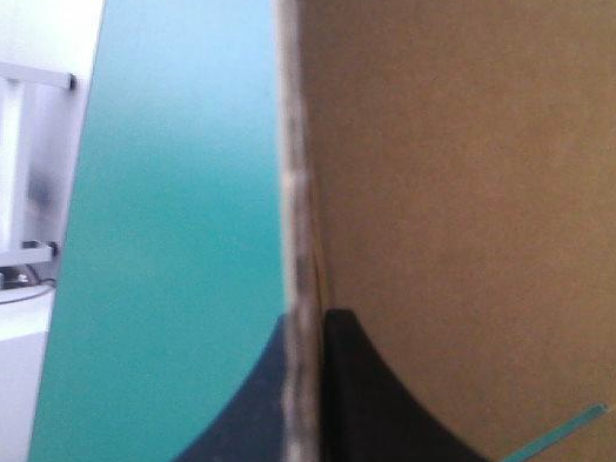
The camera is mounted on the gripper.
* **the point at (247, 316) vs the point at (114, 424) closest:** The point at (247, 316)
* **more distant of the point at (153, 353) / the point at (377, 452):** The point at (153, 353)
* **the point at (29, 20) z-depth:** 1991 millimeters
